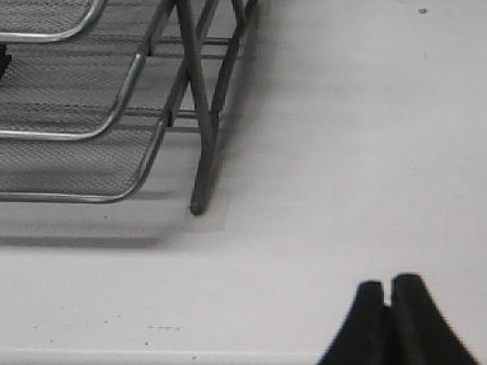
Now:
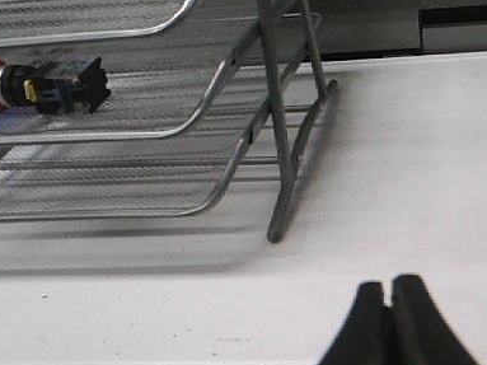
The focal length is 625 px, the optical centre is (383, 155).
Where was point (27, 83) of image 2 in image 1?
out of view
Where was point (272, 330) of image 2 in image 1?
[200, 317]
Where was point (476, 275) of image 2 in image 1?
[388, 260]
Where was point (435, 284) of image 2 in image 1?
[351, 269]
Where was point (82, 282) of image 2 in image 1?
[3, 254]
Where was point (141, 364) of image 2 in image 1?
[77, 353]
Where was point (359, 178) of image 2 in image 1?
[280, 135]
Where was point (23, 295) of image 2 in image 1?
out of view
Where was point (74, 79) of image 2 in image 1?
out of view
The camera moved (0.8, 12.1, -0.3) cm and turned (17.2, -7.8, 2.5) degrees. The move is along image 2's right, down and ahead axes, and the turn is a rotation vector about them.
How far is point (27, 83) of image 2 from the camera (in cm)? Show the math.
Match in image 1: out of view, so can't triangulate
Depth ~ 42.0 cm
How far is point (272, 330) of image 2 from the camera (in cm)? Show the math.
Match in image 1: (200, 317)
Lens distortion: small
Corrected for the turn = (200, 317) rotated by (-17.2, 7.8, -2.5) degrees = (284, 540)
Shift in y = 540 - 330 = 210 px
Pixels from centre = 540 - 155 = 385 px
Depth = (focal length * move down - pixels from centre * move ahead) / shift = (625 * 12.1 - 385 * (-0.3)) / 210 = (7562.5 - (-115.5)) / 210 = 7678 / 210 = 36.6 cm
